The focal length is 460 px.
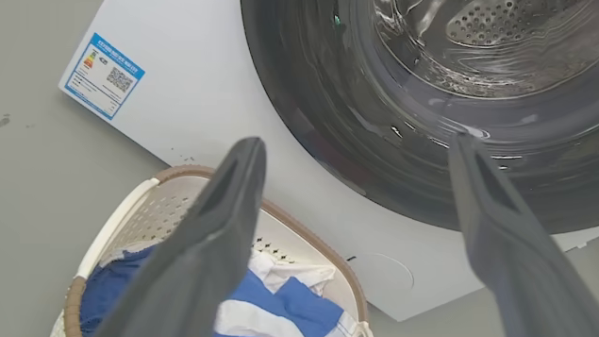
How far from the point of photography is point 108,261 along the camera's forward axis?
1.730ft

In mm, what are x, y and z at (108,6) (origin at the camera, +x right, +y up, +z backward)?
(-205, 177, -522)

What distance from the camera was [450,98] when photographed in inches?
20.18

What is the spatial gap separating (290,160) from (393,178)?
144mm

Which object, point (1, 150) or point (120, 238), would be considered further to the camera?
point (1, 150)

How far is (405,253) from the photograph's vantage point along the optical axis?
25.75 inches

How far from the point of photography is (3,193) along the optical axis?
0.566m

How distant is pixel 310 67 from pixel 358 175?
0.442 ft

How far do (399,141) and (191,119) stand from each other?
0.860 feet

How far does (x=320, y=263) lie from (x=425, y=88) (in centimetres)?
25.4

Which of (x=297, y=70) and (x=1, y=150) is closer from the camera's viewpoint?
(x=297, y=70)

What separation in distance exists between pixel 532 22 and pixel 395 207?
0.823 feet

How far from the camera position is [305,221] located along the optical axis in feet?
2.175

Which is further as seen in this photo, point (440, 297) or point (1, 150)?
point (440, 297)

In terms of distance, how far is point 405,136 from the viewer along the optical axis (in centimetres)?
49.6

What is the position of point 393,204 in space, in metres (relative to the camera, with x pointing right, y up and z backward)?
(0.107, -0.042, -0.529)

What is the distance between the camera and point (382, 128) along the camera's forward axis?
1.619 ft

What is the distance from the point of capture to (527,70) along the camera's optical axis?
46.4 cm

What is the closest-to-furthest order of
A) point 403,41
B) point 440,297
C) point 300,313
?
point 403,41 → point 300,313 → point 440,297

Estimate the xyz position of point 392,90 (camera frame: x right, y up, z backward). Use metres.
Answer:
(0.103, 0.087, -0.504)

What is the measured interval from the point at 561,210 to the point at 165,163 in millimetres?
521

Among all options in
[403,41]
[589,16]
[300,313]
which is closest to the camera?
[589,16]

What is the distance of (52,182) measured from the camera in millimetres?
601
